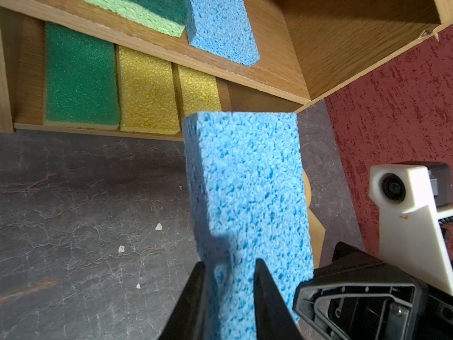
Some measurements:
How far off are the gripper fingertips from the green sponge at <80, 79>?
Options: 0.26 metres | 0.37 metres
0.26 metres
